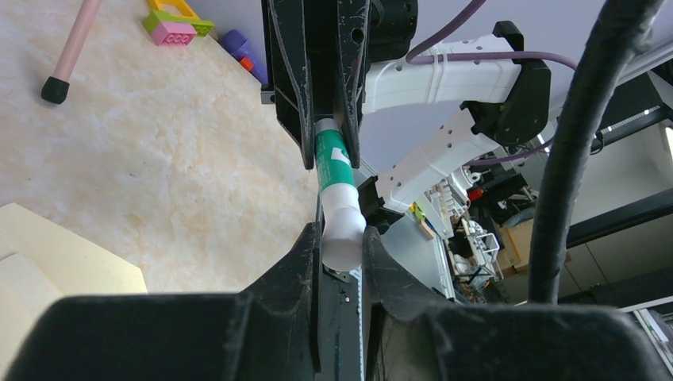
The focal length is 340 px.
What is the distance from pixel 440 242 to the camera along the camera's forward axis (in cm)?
115.4

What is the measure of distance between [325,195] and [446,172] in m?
0.39

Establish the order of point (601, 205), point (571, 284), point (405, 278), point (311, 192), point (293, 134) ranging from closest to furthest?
point (405, 278) < point (293, 134) < point (311, 192) < point (601, 205) < point (571, 284)

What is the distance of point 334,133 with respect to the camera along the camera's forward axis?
20.0cm

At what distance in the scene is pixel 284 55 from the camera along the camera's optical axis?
204 mm

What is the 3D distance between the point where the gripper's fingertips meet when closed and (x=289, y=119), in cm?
11.6

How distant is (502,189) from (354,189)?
175.30 inches

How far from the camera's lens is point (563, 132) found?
0.07 m

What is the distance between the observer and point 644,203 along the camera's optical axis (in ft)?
11.84

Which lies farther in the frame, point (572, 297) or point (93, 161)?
point (572, 297)

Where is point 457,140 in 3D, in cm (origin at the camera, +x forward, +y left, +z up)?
(46.9, -15.8, 6.9)

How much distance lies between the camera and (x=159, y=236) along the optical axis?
0.39 meters

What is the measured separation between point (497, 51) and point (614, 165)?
4621 millimetres

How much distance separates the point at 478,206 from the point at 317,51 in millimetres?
4427

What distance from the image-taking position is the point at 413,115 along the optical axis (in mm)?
855

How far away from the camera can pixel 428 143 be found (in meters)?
0.51

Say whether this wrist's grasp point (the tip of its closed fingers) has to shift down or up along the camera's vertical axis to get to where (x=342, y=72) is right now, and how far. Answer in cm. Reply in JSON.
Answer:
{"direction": "up", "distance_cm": 9.0}

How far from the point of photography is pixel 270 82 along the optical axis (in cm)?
25.3

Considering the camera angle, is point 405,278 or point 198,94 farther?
point 198,94

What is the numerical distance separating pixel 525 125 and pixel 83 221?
0.50 meters

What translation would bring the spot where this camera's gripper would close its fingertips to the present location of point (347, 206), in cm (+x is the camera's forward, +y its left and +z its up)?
(0.2, -0.2, 1.2)

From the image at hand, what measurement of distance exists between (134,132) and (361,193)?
353 mm

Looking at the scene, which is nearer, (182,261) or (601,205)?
(182,261)

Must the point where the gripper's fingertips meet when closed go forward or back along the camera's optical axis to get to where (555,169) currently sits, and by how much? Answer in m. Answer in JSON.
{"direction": "back", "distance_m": 0.073}

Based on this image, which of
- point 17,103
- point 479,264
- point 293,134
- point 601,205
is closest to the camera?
point 293,134

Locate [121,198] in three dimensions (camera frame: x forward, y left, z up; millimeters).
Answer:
(374, 243, -9)

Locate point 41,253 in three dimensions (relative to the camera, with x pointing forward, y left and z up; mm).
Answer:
(291, 258, -54)
